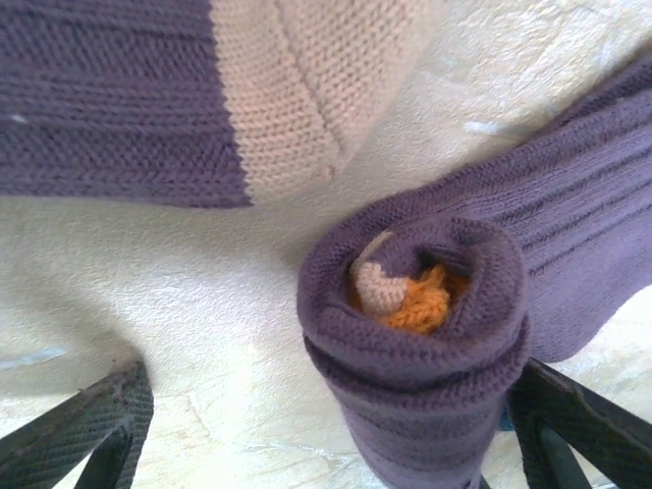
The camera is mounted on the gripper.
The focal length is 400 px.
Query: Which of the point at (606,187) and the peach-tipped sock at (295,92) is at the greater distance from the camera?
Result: the point at (606,187)
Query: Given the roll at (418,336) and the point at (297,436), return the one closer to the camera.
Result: the roll at (418,336)
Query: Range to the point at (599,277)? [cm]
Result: ~12.4 centimetres
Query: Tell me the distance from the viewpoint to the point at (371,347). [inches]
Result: ~2.6 inches
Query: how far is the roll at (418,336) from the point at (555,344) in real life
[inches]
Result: ~3.5 inches
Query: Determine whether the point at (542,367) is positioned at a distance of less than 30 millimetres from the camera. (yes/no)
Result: no
